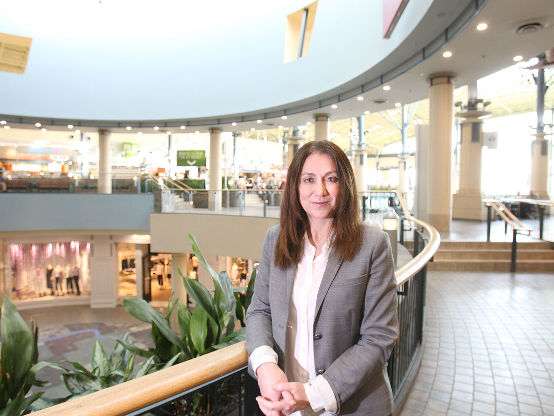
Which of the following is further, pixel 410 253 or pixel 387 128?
pixel 387 128

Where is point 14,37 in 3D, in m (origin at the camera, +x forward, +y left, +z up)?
(15.67, 11.36, 7.36)

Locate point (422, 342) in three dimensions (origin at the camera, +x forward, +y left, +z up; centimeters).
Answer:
(403, -163, -150)

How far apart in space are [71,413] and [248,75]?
1585 cm

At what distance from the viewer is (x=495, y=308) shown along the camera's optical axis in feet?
17.3

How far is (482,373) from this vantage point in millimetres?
3396

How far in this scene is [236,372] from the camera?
150 cm

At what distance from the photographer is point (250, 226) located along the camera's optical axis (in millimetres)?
12849

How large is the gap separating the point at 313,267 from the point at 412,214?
12.8m

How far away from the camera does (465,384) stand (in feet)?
10.5

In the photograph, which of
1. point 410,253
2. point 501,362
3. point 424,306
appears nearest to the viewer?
point 501,362

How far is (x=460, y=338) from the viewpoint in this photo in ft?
13.8

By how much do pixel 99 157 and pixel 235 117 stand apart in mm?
8293

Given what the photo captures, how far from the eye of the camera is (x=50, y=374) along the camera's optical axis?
10.5 meters

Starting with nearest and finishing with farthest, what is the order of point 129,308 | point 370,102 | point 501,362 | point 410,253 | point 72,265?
point 129,308
point 501,362
point 410,253
point 370,102
point 72,265

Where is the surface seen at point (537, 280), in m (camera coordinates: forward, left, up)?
(6.95, -5.03, -1.39)

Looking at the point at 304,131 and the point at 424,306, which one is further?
the point at 304,131

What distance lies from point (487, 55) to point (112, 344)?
14.6 metres

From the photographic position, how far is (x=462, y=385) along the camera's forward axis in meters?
3.17

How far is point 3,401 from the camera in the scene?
1.59 metres

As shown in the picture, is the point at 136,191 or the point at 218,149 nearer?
the point at 136,191

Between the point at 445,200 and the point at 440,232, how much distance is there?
102 centimetres

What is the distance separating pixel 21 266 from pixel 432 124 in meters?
18.6
